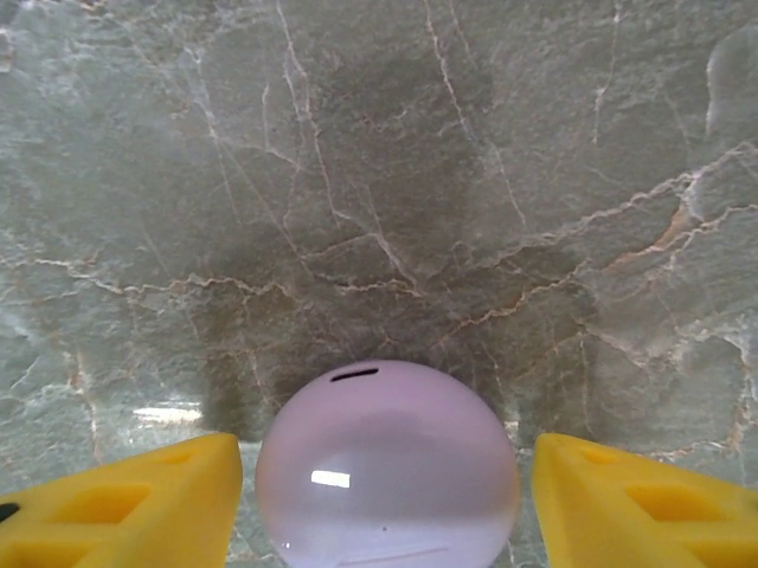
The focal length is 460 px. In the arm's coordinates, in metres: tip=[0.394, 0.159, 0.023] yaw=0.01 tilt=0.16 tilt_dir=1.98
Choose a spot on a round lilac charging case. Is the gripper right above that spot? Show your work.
Round lilac charging case: at (387, 402)
Going straight down, the gripper lands at: (385, 454)
Gap right in the picture ≈ 0.001 m
Gap up in the picture ≈ 0.019 m
Picture right, in the arm's axes = (cos(yaw), sin(yaw)) = (cos(0.01), sin(0.01)) = (1.000, 0.010)
Picture up, in the arm's axes = (-sin(yaw), cos(yaw)) = (-0.010, 1.000)
Move = gap right · picture right + gap up · picture up = 0.001 · (1.000, 0.010) + 0.019 · (-0.010, 1.000) = (0.001, 0.019) m
Goal = tip + move = (0.394, 0.159) + (0.001, 0.019) = (0.395, 0.178) m
Length of the move = √(0.001² + 0.019²) = 0.019 m
Lined up (within 0.02 m)? 0.019 < 0.02, so yes
